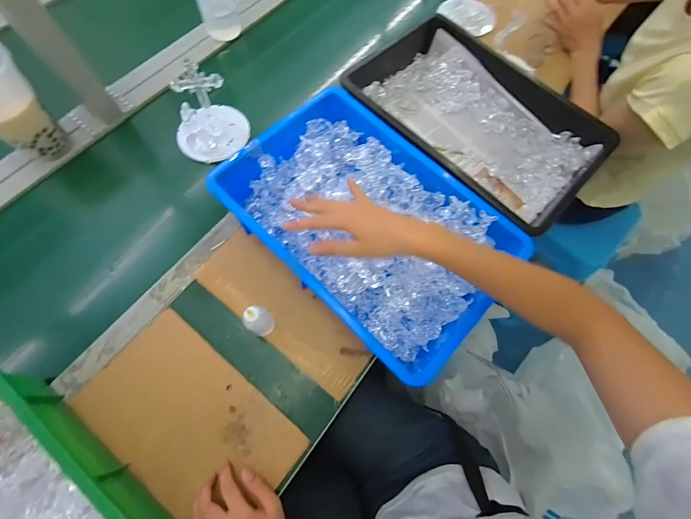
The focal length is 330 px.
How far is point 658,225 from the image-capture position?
1184 millimetres

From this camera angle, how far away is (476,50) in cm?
62.0

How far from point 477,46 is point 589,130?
0.830 ft

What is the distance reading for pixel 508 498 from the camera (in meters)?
0.463

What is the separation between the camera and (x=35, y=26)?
1.499ft

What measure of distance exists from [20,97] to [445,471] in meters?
0.862

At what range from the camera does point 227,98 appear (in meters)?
0.775

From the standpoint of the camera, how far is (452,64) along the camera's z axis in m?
0.645

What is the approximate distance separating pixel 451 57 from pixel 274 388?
0.678m

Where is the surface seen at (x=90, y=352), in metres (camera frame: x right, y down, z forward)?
(-0.373, 0.135, 0.480)

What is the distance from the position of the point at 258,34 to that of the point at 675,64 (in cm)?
76.5

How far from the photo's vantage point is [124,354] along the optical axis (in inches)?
19.15

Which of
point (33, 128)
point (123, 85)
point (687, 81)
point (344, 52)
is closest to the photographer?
point (687, 81)

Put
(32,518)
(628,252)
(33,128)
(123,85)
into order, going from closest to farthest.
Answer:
(32,518) → (33,128) → (123,85) → (628,252)

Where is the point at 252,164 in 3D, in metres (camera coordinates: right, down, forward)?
(-0.144, -0.148, 0.510)

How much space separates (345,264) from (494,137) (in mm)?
428

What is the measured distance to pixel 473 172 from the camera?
2.028 feet

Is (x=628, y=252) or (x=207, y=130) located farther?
(x=628, y=252)

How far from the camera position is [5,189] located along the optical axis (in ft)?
2.028

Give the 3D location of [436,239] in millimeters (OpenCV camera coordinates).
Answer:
(100, -22, 359)

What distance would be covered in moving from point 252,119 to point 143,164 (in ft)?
0.917

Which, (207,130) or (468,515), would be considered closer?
(468,515)

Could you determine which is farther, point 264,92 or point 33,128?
point 264,92
